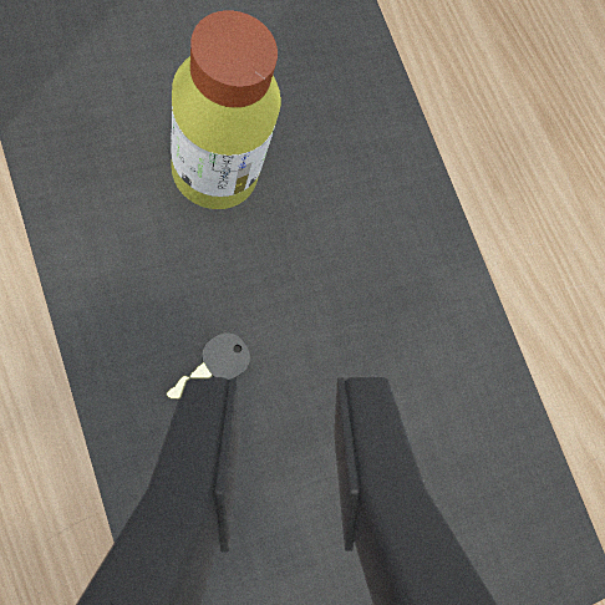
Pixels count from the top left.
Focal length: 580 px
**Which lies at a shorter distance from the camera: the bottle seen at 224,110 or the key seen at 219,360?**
The bottle seen at 224,110 and the key seen at 219,360 differ in depth, and the closer of them is the bottle.

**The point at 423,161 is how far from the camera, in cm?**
The point at 423,161 appears at a camera distance of 31.7cm.

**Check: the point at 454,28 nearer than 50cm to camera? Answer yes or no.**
yes

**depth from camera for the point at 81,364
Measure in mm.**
The depth of the point at 81,364 is 253mm.

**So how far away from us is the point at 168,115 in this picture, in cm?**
From where the picture was taken, the point at 168,115 is about 29.1cm away.

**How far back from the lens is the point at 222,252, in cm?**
Looking through the camera, the point at 222,252 is about 27.9cm away.

